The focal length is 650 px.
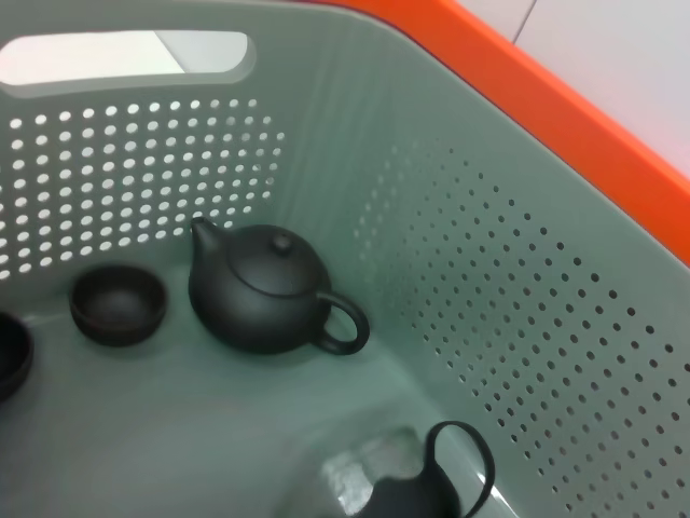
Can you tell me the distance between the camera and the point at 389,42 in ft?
1.087

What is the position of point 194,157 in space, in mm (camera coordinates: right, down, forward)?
(-83, -56, 346)

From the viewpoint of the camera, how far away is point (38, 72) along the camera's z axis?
1.626ft

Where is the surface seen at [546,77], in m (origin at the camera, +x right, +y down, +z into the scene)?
(0.083, -0.079, 0.281)

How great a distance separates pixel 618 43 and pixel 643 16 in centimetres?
1.4

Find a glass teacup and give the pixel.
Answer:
(415,487)

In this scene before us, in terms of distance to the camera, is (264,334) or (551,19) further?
(264,334)

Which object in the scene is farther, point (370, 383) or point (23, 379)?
point (370, 383)

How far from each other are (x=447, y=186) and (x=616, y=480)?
0.161m

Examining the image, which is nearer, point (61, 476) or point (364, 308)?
point (61, 476)

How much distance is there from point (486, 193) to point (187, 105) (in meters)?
0.153

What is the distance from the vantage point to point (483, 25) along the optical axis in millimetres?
301

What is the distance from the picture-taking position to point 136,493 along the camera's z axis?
0.982 ft

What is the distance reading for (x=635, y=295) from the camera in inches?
10.69

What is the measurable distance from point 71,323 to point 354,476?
17.0cm

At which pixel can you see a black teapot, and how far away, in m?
(264,285), 0.352 m

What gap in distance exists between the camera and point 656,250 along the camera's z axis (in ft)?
0.854

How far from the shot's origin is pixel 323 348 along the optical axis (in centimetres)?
39.0

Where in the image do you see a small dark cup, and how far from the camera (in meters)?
[120, 305], 0.342 meters

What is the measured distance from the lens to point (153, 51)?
57.1 cm
